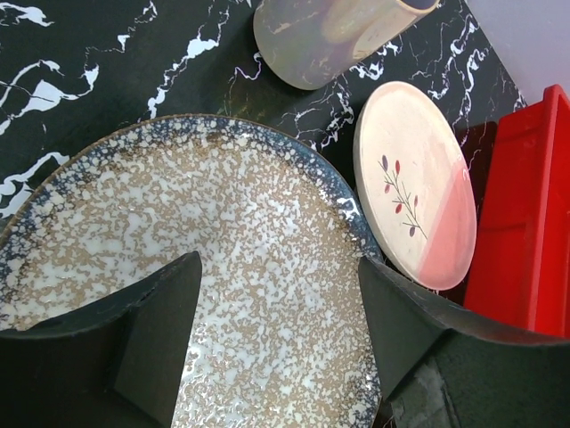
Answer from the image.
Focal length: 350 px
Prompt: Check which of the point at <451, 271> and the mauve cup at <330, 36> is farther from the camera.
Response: The point at <451, 271>.

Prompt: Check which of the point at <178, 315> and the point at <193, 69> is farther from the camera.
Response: The point at <193, 69>.

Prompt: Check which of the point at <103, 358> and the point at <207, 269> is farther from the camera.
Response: The point at <207, 269>.

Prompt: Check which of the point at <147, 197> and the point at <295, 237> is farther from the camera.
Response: The point at <295, 237>.

